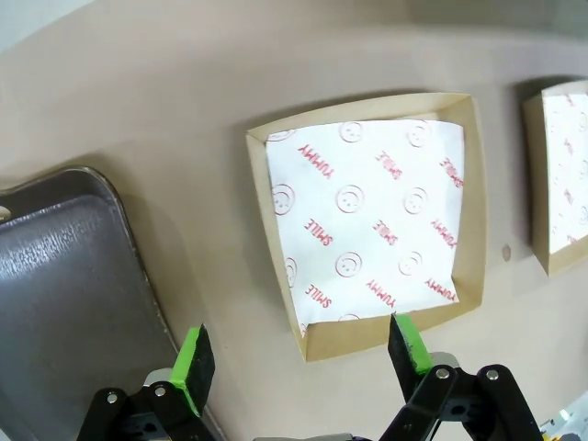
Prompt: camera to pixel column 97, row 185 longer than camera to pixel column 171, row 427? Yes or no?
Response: Yes

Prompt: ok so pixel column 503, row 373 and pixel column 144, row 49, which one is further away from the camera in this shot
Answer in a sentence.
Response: Pixel column 144, row 49 is further.

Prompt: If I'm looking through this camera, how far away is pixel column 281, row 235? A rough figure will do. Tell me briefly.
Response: Looks like 202 mm.

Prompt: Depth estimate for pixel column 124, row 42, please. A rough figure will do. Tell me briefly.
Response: Close to 161 mm.

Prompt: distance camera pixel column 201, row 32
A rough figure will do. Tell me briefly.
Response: Close to 165 mm.

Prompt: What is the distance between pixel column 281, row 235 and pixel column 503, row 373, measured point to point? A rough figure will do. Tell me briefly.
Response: Approximately 146 mm.

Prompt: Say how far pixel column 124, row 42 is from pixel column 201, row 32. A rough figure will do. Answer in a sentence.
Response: My estimate is 49 mm.

